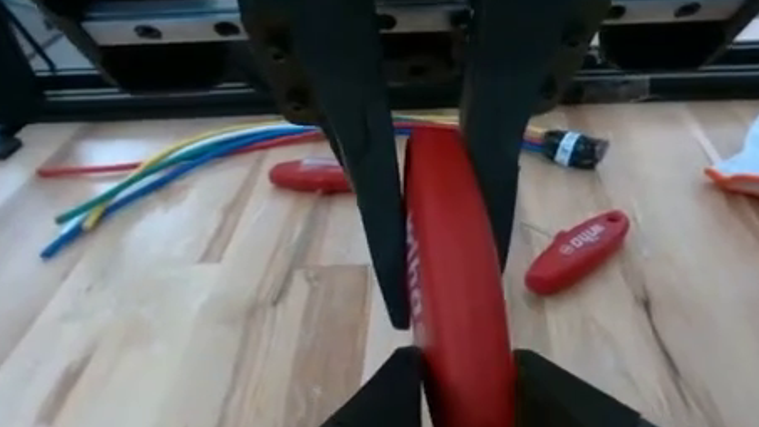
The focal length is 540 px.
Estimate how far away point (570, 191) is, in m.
0.346
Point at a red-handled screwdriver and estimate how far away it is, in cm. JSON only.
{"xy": [583, 245], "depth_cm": 28.5}
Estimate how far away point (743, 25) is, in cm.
14.9
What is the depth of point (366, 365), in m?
0.252
